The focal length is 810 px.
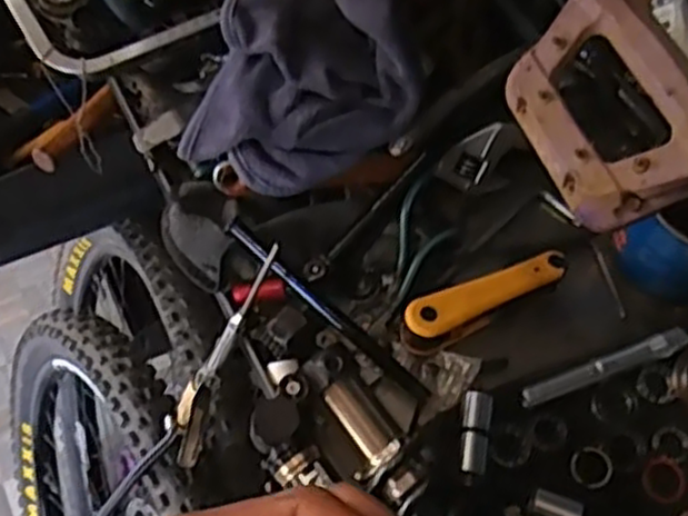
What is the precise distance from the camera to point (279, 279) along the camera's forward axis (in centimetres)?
57.4

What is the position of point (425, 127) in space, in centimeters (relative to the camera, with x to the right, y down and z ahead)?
(5.8, -9.3, 57.7)

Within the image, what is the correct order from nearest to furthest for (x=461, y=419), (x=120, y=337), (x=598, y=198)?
(x=598, y=198) < (x=461, y=419) < (x=120, y=337)

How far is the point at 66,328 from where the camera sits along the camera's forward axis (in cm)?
89.8

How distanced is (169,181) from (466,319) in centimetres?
25.4

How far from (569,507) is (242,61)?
1.217 feet

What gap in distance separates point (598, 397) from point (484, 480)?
10.7 cm

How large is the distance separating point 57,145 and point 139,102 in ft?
0.475

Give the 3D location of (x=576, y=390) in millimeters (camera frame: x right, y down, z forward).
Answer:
(164, 93, 570)

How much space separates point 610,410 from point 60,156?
55.3 cm

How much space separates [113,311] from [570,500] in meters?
0.822

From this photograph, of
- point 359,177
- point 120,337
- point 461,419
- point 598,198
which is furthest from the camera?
point 120,337

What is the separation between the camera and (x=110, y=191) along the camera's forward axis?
86.2 centimetres

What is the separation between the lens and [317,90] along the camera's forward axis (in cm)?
54.5

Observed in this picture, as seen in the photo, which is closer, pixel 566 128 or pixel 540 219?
pixel 566 128

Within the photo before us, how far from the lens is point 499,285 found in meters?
0.572

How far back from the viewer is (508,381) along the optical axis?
57.8 centimetres

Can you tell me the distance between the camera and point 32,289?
1.504 meters

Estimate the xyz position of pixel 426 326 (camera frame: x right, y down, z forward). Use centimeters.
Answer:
(5.6, 4.6, 55.0)

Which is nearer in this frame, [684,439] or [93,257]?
[684,439]

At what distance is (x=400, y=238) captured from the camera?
1.931 ft

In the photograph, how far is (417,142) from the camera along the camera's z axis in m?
0.585

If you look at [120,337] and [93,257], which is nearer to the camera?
[120,337]
